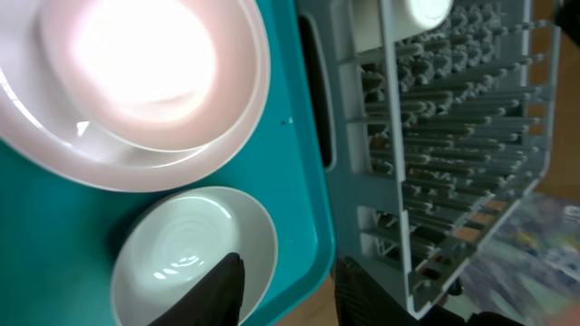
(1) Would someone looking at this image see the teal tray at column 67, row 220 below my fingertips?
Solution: No.
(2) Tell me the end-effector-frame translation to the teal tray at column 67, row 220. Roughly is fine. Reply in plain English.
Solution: It's 15 centimetres to the left, 5 centimetres down and 9 centimetres forward.
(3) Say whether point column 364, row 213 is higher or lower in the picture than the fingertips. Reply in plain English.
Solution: Point column 364, row 213 is higher in the picture.
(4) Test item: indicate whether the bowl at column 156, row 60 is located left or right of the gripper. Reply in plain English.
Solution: From what I can see, left.
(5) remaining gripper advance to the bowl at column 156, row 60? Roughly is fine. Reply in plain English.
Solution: 15 centimetres forward.
